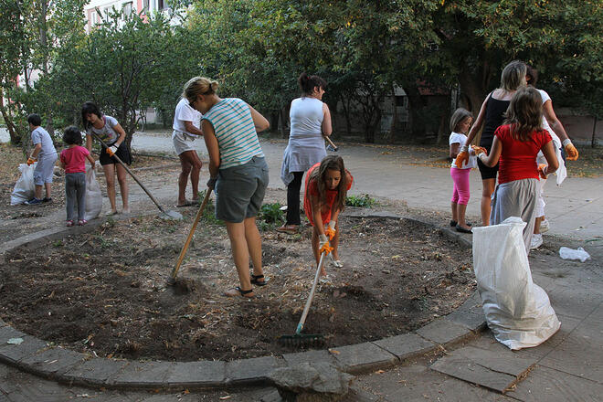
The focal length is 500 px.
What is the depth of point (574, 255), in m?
4.746
